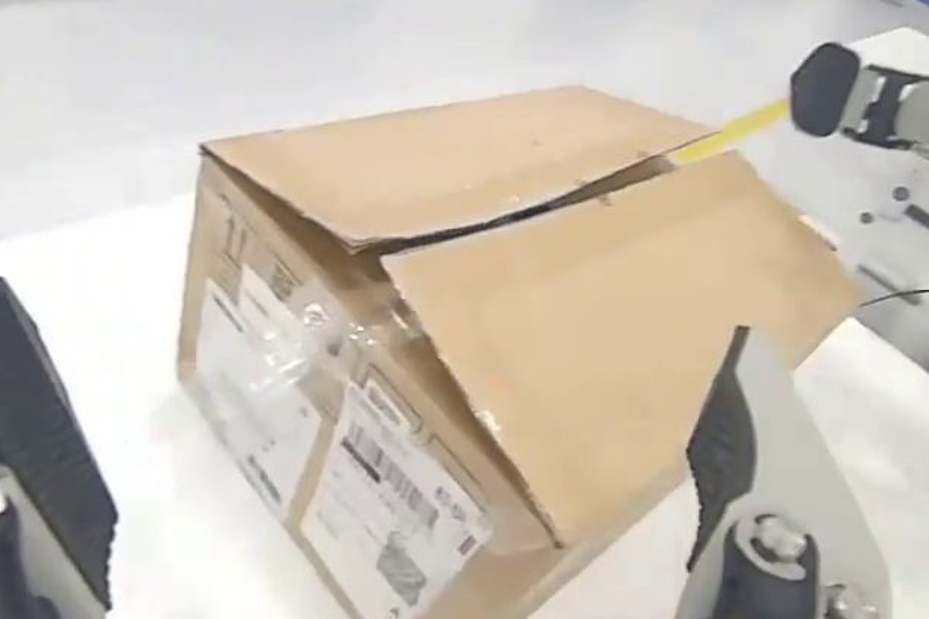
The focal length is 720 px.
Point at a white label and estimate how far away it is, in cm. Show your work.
Pixel: (386, 521)
Opposite edges: (322, 469), (446, 585)
Apparent size = √((446 − 322)² + (585 − 469)²) = 170 px
True size ≈ 7.6 cm
Distance = focal length × true size ÷ apparent size = 720 × 7.6 ÷ 170 = 32.2 cm
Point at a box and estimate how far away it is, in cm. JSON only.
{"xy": [454, 340], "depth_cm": 25.7}
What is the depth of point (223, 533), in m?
0.377
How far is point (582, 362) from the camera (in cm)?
27.7
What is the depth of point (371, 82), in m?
2.307
